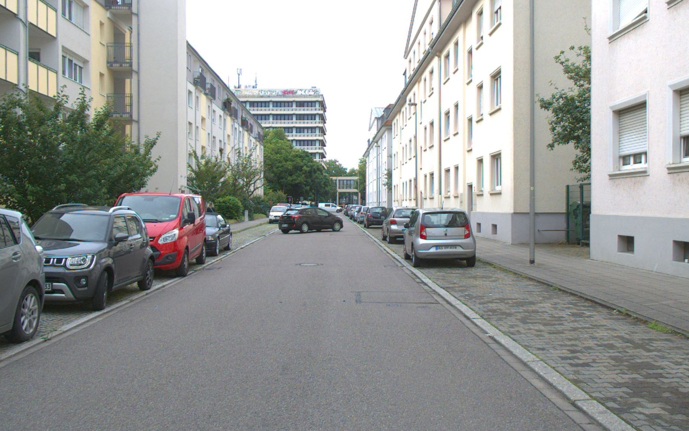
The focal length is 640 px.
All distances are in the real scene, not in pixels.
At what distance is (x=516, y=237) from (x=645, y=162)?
8.94 m

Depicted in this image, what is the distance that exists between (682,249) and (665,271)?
0.57 m

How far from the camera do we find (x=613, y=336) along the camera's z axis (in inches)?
293

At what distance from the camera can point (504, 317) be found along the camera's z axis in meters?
8.87

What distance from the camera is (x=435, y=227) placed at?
16.2 meters

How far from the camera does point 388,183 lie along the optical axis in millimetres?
71933

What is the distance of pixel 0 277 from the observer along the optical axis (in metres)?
7.18

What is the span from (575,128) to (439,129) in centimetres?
1850

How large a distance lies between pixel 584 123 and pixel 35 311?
15.9m

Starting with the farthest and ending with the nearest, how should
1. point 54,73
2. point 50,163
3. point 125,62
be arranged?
1. point 125,62
2. point 54,73
3. point 50,163

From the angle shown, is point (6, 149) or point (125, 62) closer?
point (6, 149)

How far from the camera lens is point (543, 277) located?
13.1 meters

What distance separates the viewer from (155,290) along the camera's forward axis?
1270cm

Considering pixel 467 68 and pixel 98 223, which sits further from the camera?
pixel 467 68

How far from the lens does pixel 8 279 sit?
7354mm

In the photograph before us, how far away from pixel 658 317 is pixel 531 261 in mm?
7294

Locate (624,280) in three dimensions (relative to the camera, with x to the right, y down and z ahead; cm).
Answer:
(521, 116, 1179)

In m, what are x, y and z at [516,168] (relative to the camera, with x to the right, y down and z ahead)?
(6.09, -1.57, 22.51)

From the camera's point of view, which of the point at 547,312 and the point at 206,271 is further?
the point at 206,271

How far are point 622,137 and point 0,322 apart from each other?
13252 millimetres

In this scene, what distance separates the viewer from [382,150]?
79.2 m

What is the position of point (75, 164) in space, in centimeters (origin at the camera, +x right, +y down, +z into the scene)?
(-909, -164, 2149)

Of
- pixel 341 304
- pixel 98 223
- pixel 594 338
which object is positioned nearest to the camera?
pixel 594 338
